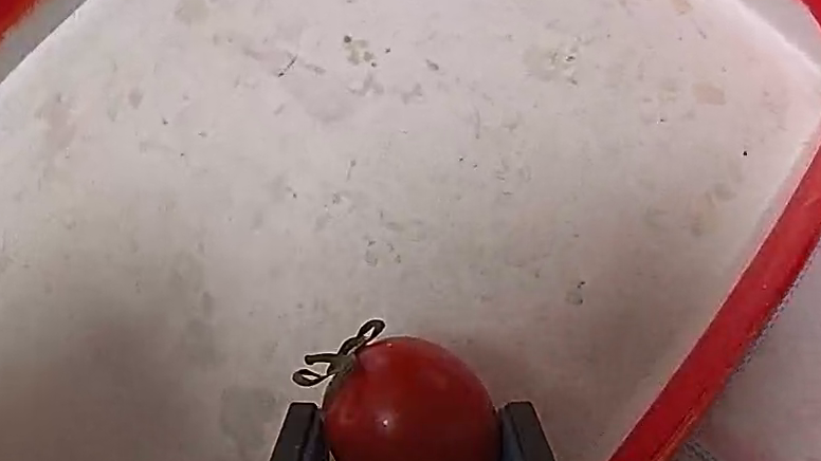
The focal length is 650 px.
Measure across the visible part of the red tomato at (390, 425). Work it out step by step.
Real size ≈ 2.9 cm
Edges: (334, 458), (477, 375)
Size in the image = √((477 - 334)² + (458 - 375)²) = 165 px
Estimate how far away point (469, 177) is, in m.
0.148
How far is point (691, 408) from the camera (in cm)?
10.5
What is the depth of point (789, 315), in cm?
13.4
